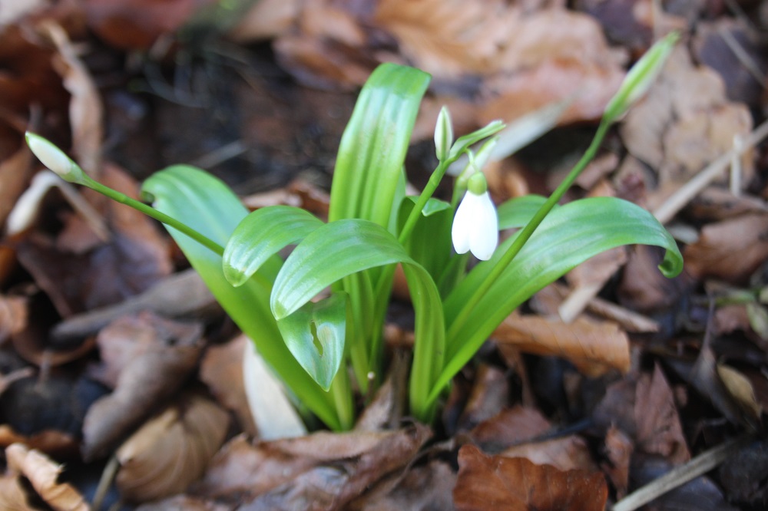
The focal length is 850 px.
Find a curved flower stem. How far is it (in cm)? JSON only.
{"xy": [528, 232], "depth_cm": 21.8}
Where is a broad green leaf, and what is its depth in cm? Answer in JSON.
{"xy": [246, 298], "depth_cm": 24.5}
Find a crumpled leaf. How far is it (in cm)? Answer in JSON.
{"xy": [309, 468], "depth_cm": 26.5}
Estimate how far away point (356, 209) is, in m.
0.26
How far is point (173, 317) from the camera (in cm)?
32.8
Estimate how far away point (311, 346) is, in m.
0.22
